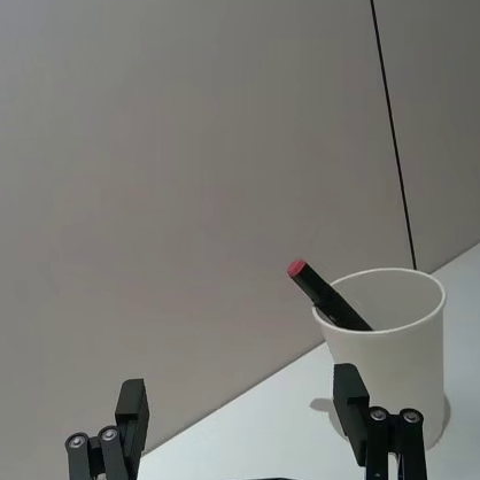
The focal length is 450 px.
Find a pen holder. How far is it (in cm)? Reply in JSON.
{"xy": [397, 357], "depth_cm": 27.8}
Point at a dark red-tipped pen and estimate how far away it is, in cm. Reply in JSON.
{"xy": [328, 301], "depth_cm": 31.7}
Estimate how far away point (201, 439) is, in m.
0.391
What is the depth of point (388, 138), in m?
0.483
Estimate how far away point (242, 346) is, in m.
0.430
